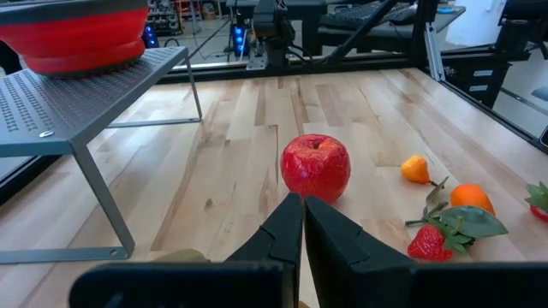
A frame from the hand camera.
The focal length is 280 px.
1. Is the red apple still farther away than 0.08 meters along the line the tool tip is pointing?
yes
2. Must the end effector translate rightward to align with the red apple?
yes
